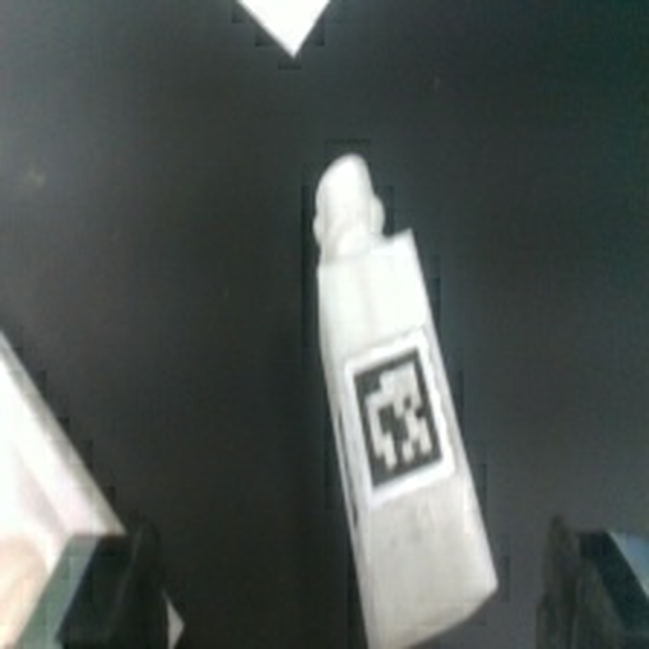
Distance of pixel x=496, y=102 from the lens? about 192 mm
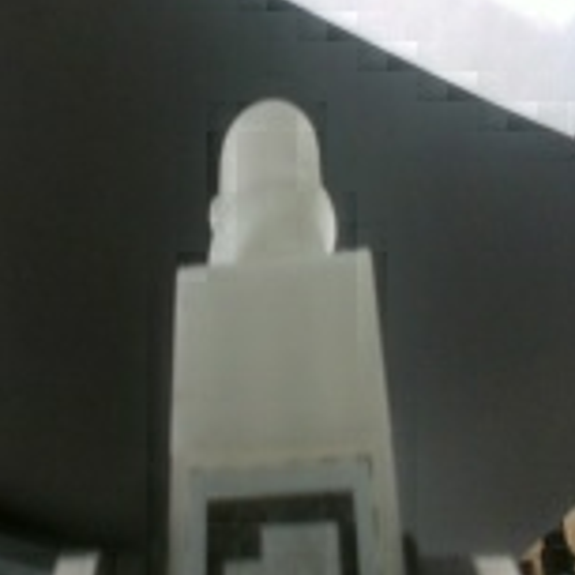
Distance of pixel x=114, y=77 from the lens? about 216 mm
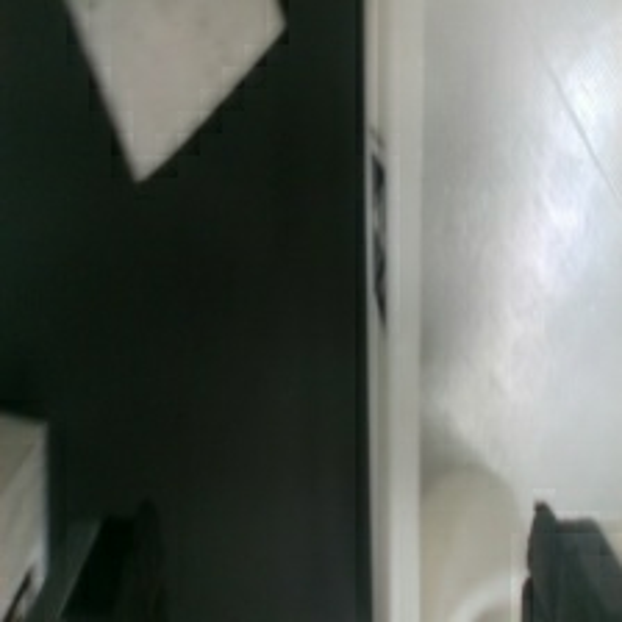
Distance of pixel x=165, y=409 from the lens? about 127 mm
